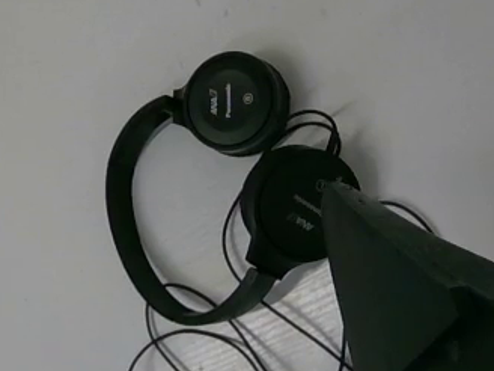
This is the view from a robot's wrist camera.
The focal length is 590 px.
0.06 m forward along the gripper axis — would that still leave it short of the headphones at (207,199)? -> Yep
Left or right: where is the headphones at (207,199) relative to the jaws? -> Right
